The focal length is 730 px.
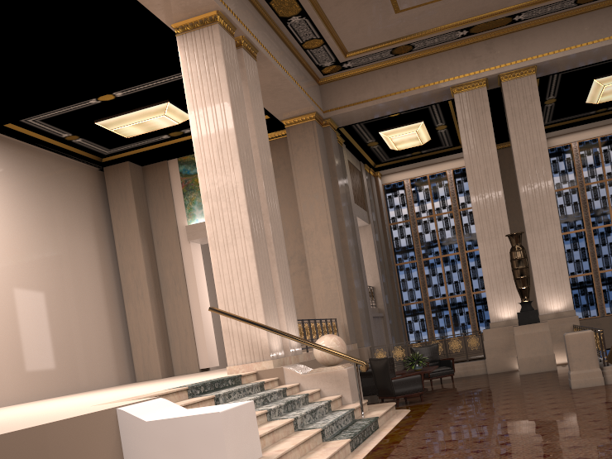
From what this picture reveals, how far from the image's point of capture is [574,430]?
705 cm

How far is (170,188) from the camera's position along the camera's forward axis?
18.5 meters

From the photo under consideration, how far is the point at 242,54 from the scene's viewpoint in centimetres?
1239

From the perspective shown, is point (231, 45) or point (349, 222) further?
point (349, 222)

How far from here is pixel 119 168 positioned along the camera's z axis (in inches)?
713

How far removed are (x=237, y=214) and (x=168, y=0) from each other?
3.13 m

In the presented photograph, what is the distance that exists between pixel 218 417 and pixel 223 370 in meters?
10.5

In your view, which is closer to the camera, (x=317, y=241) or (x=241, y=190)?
(x=241, y=190)

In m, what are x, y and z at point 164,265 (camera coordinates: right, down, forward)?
(-3.57, 0.89, 18.31)

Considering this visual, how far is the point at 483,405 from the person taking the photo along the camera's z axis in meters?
10.2

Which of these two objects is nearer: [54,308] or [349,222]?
[54,308]

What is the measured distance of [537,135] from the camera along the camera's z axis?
16302 millimetres

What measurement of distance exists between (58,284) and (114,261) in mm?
2654

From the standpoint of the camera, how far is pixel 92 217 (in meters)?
17.6

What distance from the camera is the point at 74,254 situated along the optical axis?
54.0 ft

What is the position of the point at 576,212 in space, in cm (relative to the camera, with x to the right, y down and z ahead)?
(819, -48, 2290)

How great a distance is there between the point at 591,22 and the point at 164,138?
9.49 m

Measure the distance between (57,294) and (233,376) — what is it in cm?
724

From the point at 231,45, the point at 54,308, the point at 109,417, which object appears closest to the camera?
the point at 109,417

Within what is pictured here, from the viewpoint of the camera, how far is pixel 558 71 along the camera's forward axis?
17.1 m

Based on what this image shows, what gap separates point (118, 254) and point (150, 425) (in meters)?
12.6

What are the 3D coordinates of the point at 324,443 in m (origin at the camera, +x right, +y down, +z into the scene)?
(0.21, 2.29, 7.63)

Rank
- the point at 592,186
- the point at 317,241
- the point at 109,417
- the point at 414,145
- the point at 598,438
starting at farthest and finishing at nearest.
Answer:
1. the point at 592,186
2. the point at 414,145
3. the point at 317,241
4. the point at 598,438
5. the point at 109,417
